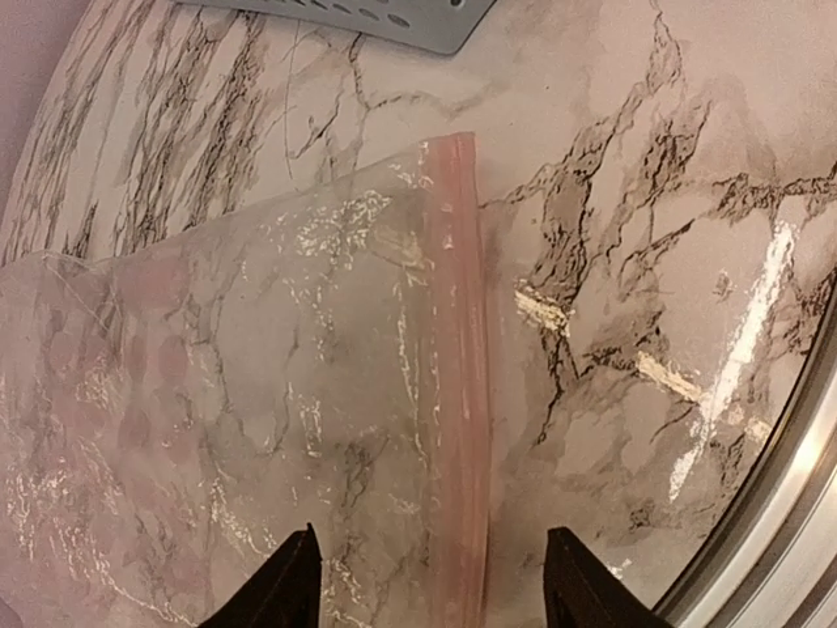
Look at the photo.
finger alignment to the metal rail at pixel [785, 525]	Right: 11.3 cm, down: 1.2 cm.
